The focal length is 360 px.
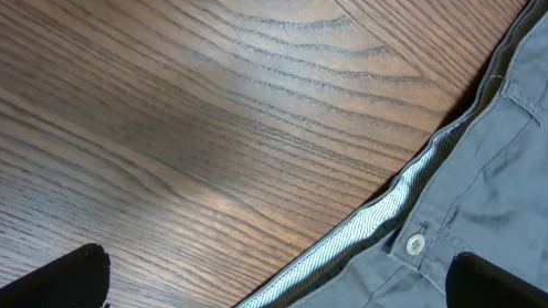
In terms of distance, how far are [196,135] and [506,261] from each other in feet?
0.886

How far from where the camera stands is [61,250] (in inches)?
7.70

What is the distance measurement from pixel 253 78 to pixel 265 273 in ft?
0.407

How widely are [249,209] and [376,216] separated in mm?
87

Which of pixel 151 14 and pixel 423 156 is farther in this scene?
pixel 423 156

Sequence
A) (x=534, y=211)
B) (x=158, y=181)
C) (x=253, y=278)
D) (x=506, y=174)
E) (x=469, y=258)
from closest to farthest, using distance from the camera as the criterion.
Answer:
1. (x=469, y=258)
2. (x=158, y=181)
3. (x=253, y=278)
4. (x=506, y=174)
5. (x=534, y=211)

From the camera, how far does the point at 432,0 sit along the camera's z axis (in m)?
0.206

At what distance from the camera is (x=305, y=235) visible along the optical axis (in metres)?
0.233

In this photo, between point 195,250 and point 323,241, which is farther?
point 323,241

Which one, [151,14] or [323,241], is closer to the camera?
[151,14]

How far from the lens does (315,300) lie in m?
0.250

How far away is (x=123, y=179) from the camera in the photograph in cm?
19.2

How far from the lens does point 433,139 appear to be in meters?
0.234

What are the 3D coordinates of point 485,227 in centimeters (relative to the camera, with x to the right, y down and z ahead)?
(16.2, 5.7, 27.3)

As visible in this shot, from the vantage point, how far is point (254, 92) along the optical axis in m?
0.196

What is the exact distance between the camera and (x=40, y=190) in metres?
0.183

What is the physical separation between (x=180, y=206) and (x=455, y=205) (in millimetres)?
193

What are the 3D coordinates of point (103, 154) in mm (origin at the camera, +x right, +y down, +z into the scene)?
(-88, 0, 186)

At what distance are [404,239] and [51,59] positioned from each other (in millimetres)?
240

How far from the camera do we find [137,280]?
213 mm

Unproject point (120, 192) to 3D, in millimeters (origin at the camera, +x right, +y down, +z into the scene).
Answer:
(-82, 21, 194)

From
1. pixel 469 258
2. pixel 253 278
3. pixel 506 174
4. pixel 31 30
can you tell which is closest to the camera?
pixel 469 258
